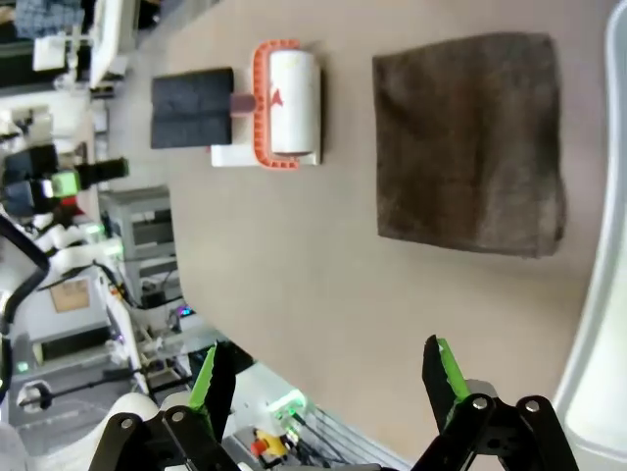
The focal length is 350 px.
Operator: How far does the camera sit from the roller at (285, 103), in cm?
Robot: 32.9 cm.
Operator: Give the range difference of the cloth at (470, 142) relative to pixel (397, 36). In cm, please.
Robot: -3.8 cm.
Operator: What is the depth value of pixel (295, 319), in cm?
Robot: 47.3 cm.
